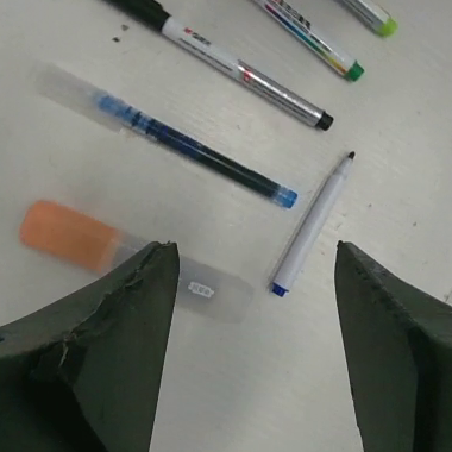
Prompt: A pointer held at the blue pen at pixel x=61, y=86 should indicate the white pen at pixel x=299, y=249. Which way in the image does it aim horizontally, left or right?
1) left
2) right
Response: 2

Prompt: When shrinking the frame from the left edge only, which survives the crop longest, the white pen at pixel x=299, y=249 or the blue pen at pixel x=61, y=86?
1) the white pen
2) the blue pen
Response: 1

